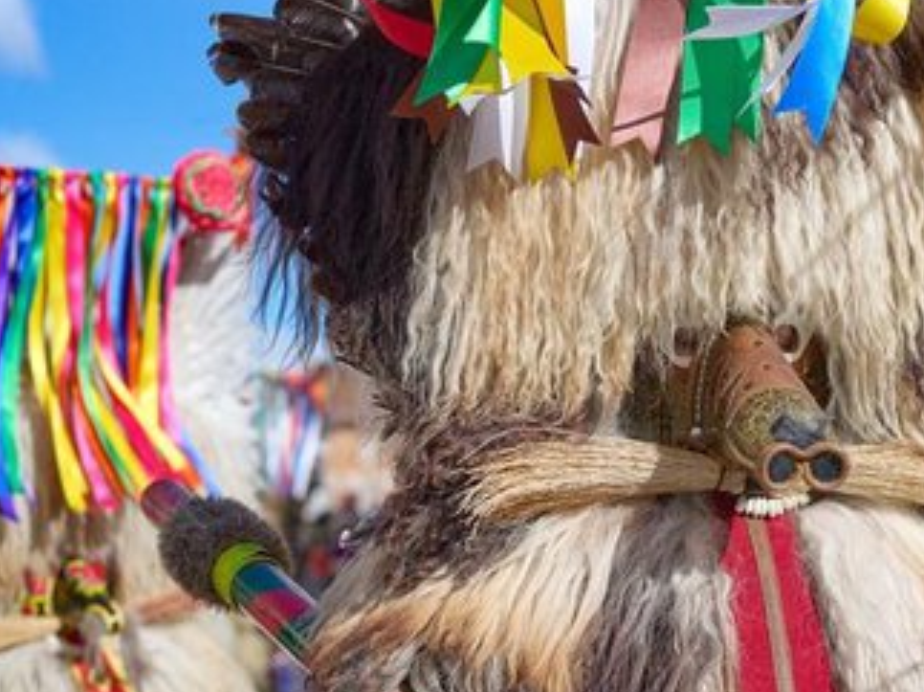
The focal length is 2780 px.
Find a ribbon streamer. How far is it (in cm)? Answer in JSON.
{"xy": [44, 337], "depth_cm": 238.6}
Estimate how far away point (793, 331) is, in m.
1.65
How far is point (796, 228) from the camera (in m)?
1.63
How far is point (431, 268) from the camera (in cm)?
162.9
